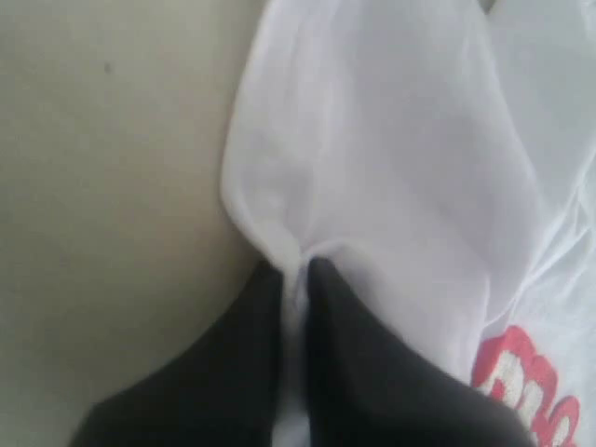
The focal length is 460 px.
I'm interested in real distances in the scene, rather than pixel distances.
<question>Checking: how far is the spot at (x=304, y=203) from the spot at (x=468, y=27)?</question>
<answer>8.4 centimetres</answer>
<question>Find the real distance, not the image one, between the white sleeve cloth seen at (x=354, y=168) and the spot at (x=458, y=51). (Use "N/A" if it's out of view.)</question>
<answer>5.4 centimetres</answer>
